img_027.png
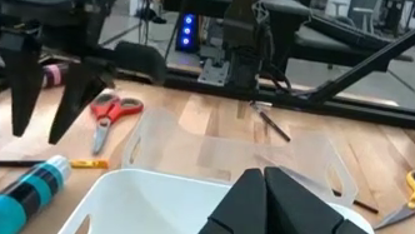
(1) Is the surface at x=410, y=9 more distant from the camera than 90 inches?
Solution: yes
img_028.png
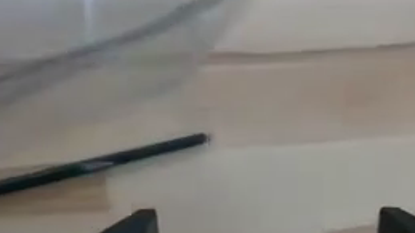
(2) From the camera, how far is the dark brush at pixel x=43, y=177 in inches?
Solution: 8.6 inches
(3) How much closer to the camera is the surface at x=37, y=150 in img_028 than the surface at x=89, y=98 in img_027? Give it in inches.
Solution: 6.3 inches
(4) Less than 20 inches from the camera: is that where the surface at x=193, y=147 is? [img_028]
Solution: yes
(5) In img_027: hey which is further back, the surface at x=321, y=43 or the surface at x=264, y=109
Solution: the surface at x=321, y=43
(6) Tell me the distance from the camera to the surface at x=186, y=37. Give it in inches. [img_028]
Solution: 10.0 inches
